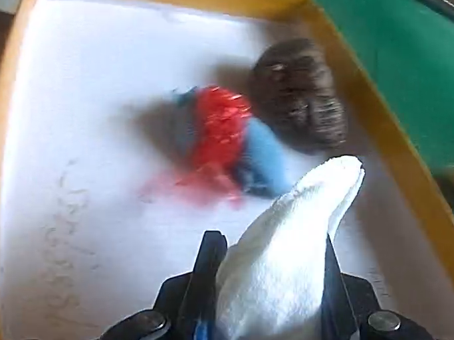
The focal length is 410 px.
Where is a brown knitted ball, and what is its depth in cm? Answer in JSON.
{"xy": [291, 82], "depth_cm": 25.8}
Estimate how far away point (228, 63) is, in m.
0.283
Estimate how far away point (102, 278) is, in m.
0.158
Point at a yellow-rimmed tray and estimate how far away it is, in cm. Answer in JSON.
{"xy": [73, 246], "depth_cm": 16.1}
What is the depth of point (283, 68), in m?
0.260
